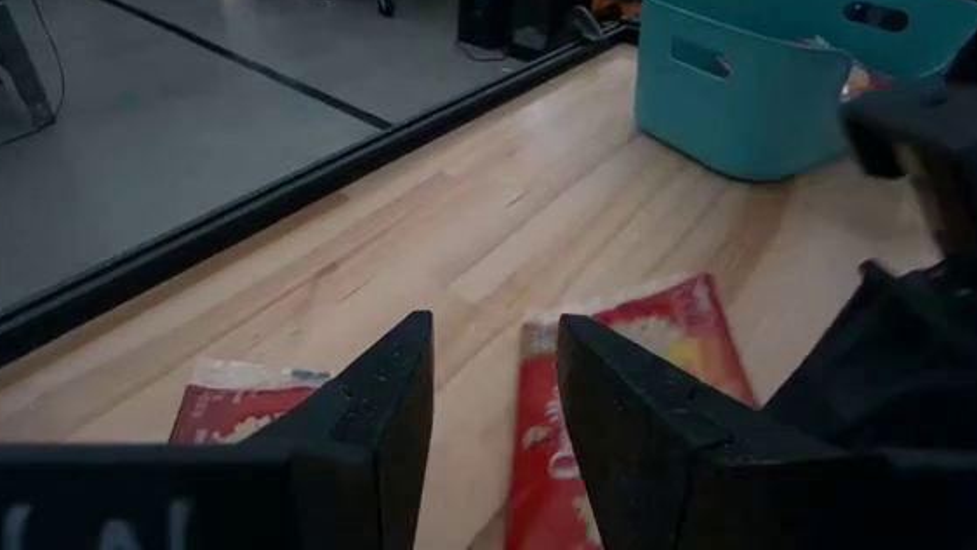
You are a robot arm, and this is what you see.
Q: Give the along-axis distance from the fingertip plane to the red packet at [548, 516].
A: 73 mm
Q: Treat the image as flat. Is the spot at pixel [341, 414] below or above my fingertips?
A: Below
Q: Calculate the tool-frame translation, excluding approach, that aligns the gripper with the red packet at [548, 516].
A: Right: 28 mm / down: 120 mm
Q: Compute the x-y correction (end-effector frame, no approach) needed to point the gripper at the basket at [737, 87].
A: Right: 205 mm / up: 20 mm
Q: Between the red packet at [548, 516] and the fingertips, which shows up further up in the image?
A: The fingertips
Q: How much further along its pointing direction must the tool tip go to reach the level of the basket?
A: 341 mm
